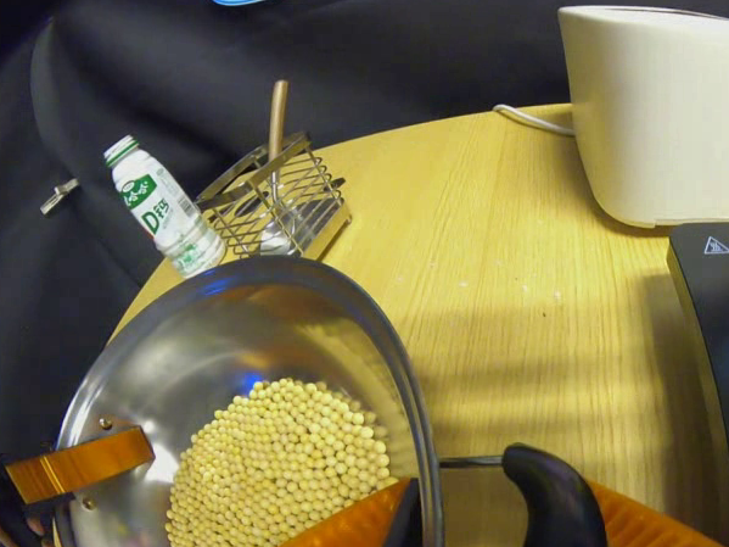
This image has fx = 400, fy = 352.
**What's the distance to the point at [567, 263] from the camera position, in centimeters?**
about 21.9 centimeters

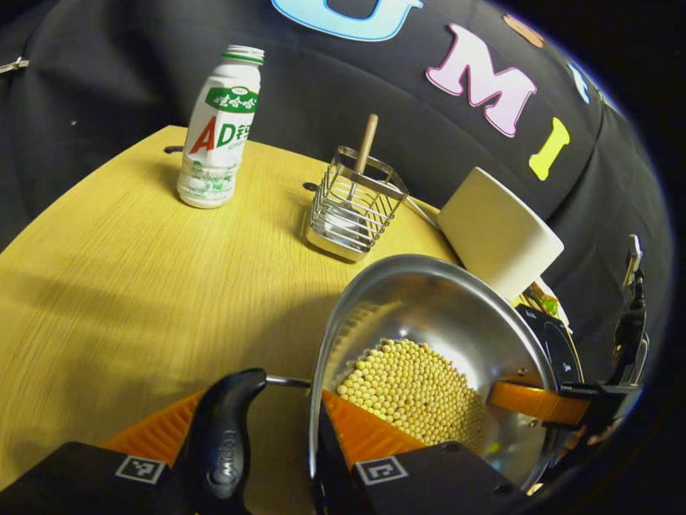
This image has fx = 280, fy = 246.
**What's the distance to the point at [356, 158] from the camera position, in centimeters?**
about 32.4 centimeters

